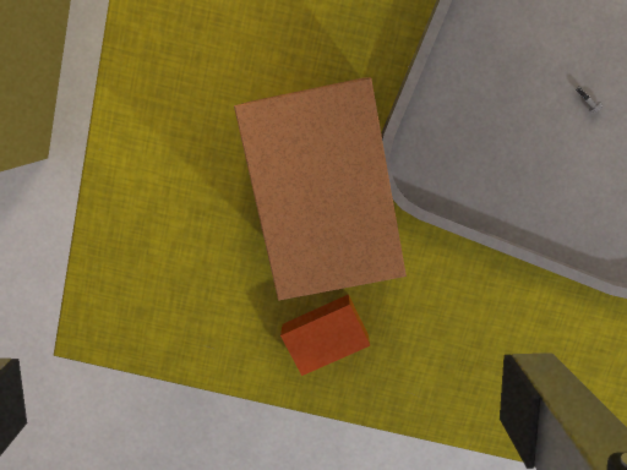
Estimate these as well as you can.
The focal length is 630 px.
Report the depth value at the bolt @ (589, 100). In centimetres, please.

Somewhere near 45.3 centimetres.

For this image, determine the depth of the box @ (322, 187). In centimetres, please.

I'd say 38.3 centimetres.

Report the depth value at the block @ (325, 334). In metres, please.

Depth: 0.483 metres.

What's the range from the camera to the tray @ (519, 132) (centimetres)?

I'd say 46.6 centimetres.

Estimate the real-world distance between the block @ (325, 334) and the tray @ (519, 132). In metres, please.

I'd say 0.208 metres.

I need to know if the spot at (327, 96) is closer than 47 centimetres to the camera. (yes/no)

Yes

